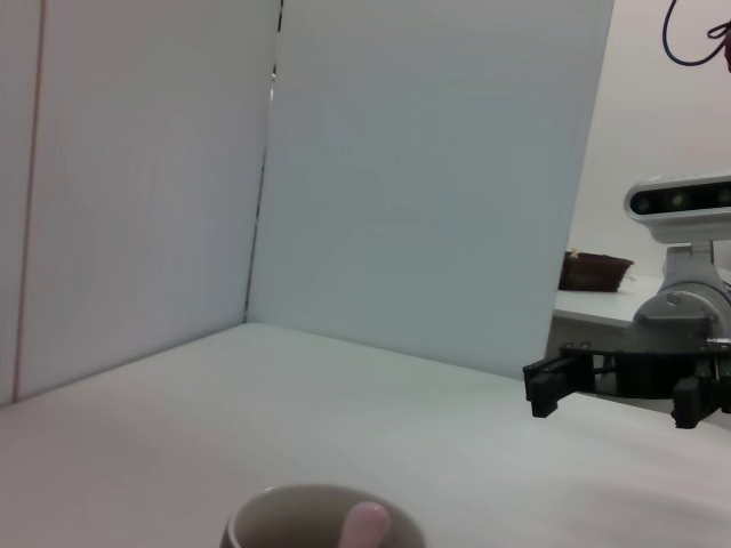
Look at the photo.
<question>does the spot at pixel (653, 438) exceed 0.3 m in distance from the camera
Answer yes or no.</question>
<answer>yes</answer>
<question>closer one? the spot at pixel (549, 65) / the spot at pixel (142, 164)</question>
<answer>the spot at pixel (142, 164)</answer>
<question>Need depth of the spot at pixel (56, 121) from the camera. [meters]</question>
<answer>~0.566 m</answer>
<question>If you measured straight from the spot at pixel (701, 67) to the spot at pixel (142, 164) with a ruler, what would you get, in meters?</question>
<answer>~1.861 m</answer>
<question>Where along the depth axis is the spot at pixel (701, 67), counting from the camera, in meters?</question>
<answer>~2.017 m</answer>
